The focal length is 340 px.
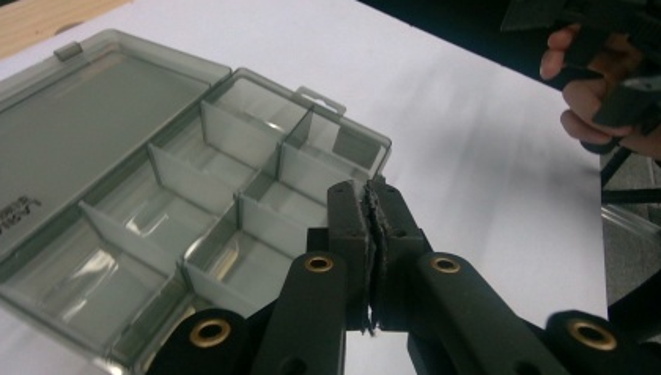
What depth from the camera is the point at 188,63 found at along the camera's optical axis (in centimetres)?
28.3

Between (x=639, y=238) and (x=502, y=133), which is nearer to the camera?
(x=502, y=133)

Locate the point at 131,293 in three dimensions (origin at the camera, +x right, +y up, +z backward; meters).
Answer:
(-0.113, -0.061, -0.193)

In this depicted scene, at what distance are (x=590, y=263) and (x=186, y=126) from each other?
1.082 feet

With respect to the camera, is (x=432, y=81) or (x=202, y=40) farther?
(x=432, y=81)

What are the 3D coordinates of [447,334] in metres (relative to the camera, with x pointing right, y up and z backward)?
(0.019, -0.024, -0.056)

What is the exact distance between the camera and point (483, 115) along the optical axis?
0.36 m

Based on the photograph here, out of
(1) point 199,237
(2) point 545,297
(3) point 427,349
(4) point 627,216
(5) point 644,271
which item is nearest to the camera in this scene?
(3) point 427,349

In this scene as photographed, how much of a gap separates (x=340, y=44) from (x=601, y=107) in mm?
252

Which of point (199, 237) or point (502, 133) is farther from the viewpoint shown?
point (502, 133)

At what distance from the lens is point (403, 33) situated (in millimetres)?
416

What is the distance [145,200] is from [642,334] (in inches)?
20.98

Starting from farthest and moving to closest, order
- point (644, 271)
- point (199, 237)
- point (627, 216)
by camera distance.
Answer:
point (627, 216)
point (644, 271)
point (199, 237)

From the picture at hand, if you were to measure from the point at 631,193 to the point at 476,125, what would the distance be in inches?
45.71

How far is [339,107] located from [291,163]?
65 mm

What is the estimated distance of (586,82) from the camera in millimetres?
255

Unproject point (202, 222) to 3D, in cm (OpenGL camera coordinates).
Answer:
(-8.5, -2.4, -22.7)

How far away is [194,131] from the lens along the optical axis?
264 mm

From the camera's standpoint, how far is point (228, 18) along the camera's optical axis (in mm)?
364

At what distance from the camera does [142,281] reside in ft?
0.65

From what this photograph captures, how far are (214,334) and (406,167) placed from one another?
25.6 cm

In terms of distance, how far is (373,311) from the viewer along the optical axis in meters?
0.08

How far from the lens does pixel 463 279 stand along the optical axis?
0.222ft
